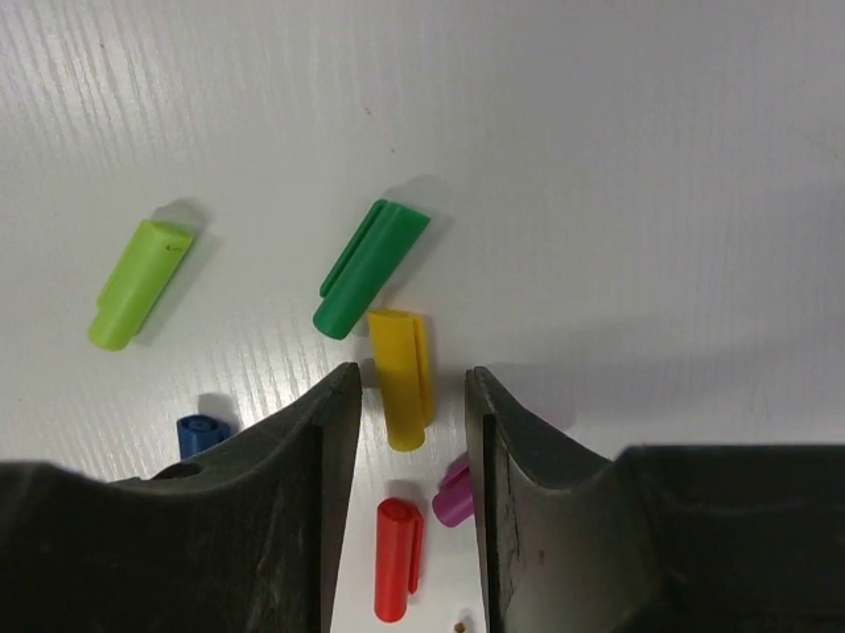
Operator: Which of the red cap at 400,524 or the dark green cap at 391,227 has the larger y coordinate if y increases upward in the image?
Robot: the dark green cap
Operator: Which way would you flick the blue cap at 201,431, right or left from the camera's view, to shrink its gap to the red cap at 400,524?
Robot: right
Operator: Would pulling the blue cap at 201,431 to the left bring it closer to the centre of the photo?
Robot: no
